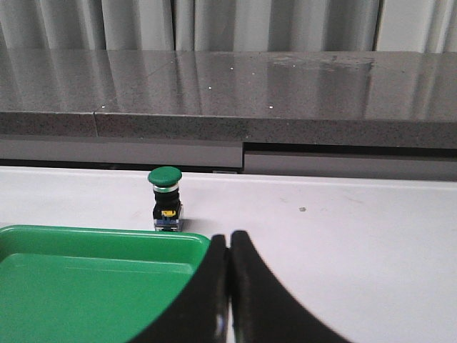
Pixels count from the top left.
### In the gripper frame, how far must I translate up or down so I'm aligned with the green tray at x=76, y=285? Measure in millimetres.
164 down

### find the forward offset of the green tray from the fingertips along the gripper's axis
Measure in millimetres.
186

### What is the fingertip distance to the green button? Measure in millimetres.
288

